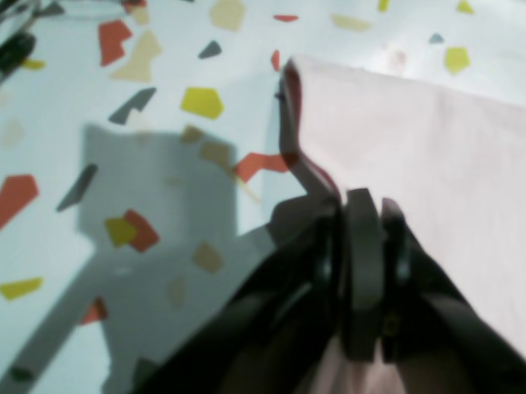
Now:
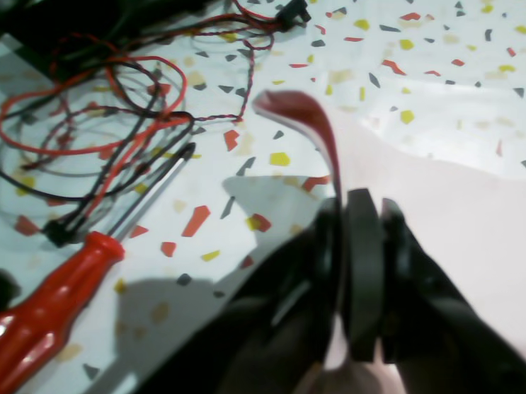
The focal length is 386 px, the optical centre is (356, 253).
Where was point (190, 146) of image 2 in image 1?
[23, 40]
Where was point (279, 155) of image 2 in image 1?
[203, 94]
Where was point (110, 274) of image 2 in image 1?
out of view
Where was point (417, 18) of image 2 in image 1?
out of view
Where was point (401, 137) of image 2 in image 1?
[435, 102]
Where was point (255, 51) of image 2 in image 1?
out of view
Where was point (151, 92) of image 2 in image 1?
out of view
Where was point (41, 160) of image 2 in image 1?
out of view
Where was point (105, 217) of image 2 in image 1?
out of view
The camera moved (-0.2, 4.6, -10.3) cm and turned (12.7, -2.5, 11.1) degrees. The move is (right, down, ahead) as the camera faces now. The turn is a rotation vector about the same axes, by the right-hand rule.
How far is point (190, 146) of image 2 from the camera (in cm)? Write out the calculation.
Match in image 1: (23, 40)
Lens distortion: too large to triangulate
Depth by eye: about 22.7 cm
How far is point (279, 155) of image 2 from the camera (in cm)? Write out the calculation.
Match in image 1: (203, 94)
Lens distortion: small
Corrected for the turn = (203, 94) rotated by (-12.7, 2.5, -11.1) degrees = (212, 216)
Disparity in x = 212 - 279 = -67 px
Pixels from centre = 212 - 356 = -144 px
Depth = (focal length * move right - pixels from centre * move ahead) / disparity = (386 * (-0.2) - (-144) * (-10.3)) / (-67) = (-77.2 - 1483.2) / (-67) = -1560.4 / (-67) = 23.3 cm
